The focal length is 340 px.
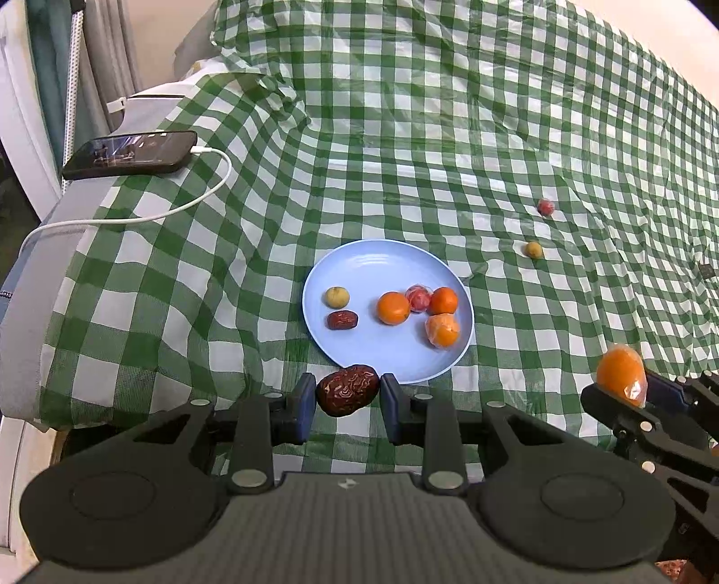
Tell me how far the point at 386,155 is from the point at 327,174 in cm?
13.6

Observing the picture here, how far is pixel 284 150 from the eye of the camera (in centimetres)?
52.2

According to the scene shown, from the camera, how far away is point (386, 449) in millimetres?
302

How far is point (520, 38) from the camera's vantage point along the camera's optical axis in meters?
0.469

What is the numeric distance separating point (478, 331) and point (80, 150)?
0.542 meters

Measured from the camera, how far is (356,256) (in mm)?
427

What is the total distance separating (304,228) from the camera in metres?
0.463

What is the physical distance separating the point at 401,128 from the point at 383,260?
33.2cm

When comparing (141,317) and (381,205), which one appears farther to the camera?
(381,205)

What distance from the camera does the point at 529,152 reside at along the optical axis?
1.923 ft

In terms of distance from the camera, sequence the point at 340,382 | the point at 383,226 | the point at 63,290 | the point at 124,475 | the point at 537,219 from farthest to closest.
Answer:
the point at 537,219, the point at 383,226, the point at 63,290, the point at 340,382, the point at 124,475

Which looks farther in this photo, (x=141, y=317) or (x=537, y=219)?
(x=537, y=219)

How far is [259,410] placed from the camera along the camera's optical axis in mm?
88

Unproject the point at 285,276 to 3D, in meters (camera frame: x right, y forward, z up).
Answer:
(-0.077, 0.400, 0.027)

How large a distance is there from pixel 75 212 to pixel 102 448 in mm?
296

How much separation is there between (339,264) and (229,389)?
0.213 meters

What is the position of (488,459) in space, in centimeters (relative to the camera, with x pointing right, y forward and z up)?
(3.8, 7.9, -4.4)

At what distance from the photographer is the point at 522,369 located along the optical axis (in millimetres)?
357

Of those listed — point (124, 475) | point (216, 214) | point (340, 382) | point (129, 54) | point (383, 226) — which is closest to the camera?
point (124, 475)

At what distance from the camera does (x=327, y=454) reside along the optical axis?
0.968ft

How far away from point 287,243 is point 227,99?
0.248 metres

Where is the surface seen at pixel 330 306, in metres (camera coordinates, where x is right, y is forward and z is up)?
(-0.021, 0.384, -0.008)

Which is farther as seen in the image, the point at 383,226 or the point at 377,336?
the point at 383,226
